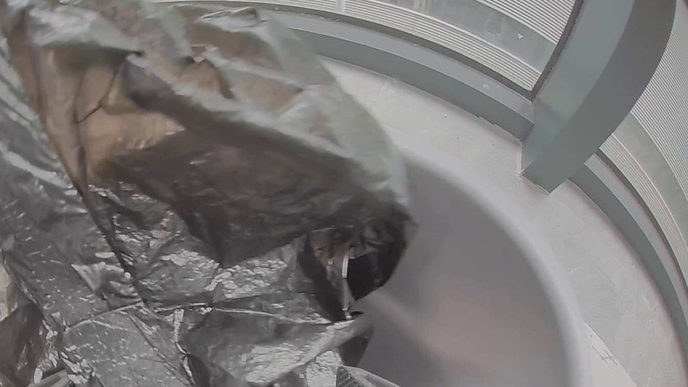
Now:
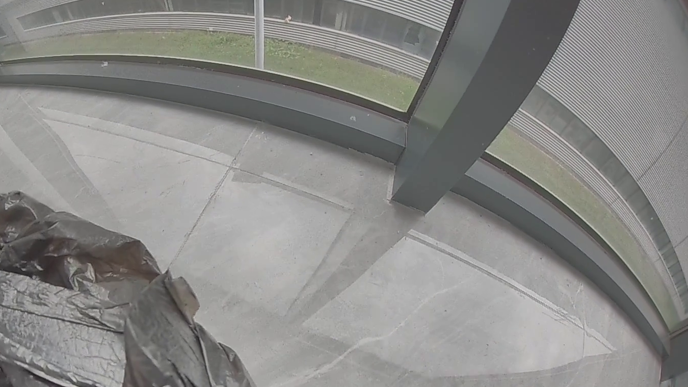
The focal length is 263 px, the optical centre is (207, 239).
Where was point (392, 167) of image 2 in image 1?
[519, 143]
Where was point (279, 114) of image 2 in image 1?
[413, 72]
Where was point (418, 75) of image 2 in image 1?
[544, 55]
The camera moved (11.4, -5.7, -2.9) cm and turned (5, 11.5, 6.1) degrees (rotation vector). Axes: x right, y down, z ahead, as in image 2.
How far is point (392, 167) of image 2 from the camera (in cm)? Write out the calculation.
Same point in image 1: (519, 143)
Lens distortion: too large to triangulate
Estimated depth ≈ 39.0 cm
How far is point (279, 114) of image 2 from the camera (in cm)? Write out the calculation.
Same point in image 1: (413, 72)
Lens distortion: too large to triangulate
Estimated depth ≈ 43.8 cm
